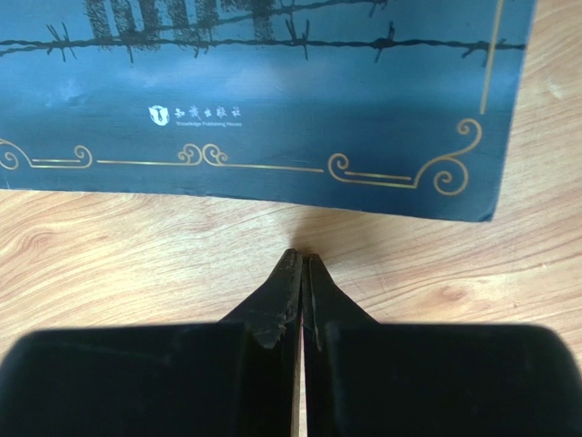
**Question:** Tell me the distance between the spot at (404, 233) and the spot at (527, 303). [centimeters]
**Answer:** My estimate is 5.5 centimeters.

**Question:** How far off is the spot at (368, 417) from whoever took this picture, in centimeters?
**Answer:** Somewhere near 3.0 centimeters.

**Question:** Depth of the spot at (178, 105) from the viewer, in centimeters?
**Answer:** About 11.1 centimeters.

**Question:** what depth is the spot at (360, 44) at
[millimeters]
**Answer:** The depth is 95 millimeters.

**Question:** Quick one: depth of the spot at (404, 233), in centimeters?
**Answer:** The spot at (404, 233) sits about 13.9 centimeters away.

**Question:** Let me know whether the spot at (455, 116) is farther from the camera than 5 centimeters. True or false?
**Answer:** True

